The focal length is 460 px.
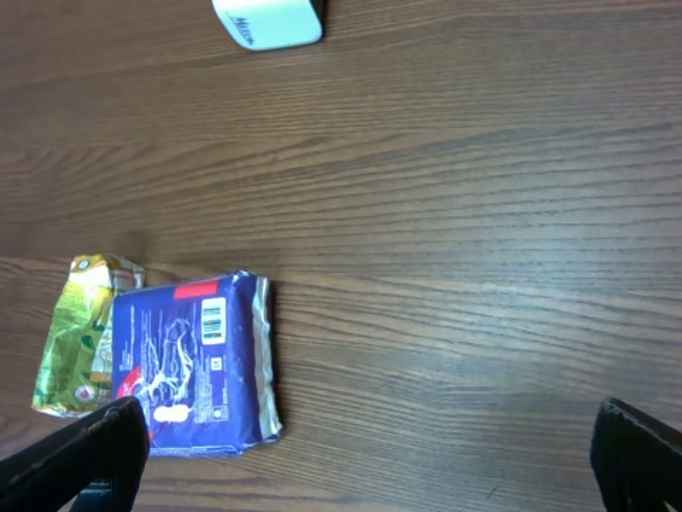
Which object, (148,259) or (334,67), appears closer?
(334,67)

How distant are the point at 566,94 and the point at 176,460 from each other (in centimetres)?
43.0

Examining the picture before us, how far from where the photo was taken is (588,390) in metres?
0.294

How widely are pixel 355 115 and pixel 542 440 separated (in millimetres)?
289

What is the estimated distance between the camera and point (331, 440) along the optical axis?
0.352 metres

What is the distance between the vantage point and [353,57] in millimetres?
410

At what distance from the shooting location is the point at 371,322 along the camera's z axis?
35.8 cm

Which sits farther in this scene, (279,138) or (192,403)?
(279,138)

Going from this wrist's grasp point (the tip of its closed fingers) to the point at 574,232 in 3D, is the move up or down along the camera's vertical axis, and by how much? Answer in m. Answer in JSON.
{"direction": "up", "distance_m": 0.051}

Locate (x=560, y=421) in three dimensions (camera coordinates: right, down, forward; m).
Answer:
(0.146, 0.110, 0.297)

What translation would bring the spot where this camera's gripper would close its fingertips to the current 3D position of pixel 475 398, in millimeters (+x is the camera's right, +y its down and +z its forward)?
(90, 66, 224)

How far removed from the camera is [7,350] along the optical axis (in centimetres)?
49.5

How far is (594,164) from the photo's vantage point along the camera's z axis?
31.9 cm

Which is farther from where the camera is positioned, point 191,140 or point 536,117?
point 191,140

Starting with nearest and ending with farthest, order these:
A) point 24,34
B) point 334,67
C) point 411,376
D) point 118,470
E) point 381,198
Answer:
1. point 118,470
2. point 411,376
3. point 381,198
4. point 334,67
5. point 24,34

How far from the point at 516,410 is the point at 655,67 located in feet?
0.864

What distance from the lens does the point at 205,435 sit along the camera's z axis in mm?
326

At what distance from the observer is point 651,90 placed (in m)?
0.314

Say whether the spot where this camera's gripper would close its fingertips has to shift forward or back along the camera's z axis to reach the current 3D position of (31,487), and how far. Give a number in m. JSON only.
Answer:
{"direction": "back", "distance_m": 0.028}

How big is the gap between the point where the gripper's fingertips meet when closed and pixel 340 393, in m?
0.270

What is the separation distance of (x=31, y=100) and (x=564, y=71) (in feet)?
1.905

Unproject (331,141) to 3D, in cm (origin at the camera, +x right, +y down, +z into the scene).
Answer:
(-0.7, -9.9, 40.1)

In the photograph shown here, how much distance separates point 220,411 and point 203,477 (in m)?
0.100

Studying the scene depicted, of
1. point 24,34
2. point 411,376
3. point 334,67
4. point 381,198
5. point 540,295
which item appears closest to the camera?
point 540,295

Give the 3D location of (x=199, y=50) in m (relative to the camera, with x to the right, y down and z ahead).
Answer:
(-0.144, -0.211, 0.478)

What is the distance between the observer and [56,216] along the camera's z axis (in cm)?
50.7

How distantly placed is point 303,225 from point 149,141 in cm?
20.4
